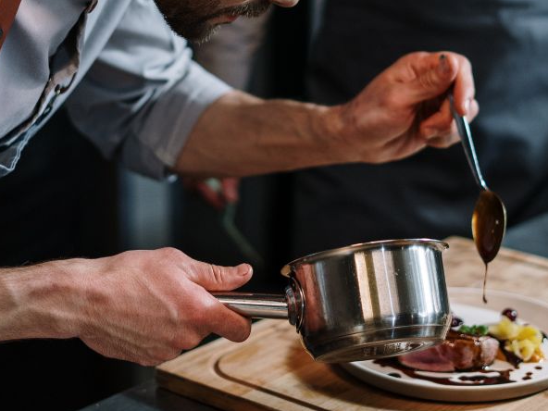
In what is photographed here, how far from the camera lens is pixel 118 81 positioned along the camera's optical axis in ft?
5.58

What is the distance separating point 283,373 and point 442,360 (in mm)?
221

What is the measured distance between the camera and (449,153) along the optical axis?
2380 mm

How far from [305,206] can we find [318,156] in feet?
2.73

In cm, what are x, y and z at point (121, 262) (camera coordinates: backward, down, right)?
(-110, 7, -18)

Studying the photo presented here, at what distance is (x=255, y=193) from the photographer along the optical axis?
335 cm

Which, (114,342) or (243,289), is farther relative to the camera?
(243,289)

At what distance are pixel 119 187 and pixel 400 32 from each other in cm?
122

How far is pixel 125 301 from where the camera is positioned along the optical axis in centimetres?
109

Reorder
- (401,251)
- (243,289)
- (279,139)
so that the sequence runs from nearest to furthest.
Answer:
(401,251) < (279,139) < (243,289)

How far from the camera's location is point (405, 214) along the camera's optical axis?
7.96 ft

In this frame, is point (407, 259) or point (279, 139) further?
point (279, 139)

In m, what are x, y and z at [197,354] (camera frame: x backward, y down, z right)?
(-1.39, 0.22, -0.11)

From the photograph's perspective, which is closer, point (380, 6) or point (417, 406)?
point (417, 406)

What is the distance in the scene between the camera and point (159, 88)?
68.6 inches

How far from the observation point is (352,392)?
4.14ft

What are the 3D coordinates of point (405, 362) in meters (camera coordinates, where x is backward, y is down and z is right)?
(-1.30, 0.22, 0.18)

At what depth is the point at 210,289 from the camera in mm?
1121

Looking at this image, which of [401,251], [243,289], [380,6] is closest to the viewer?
[401,251]

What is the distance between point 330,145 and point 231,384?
0.56 m

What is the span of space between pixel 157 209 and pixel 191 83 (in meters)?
1.63

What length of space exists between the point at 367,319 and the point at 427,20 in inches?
55.9

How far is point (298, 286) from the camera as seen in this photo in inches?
42.9
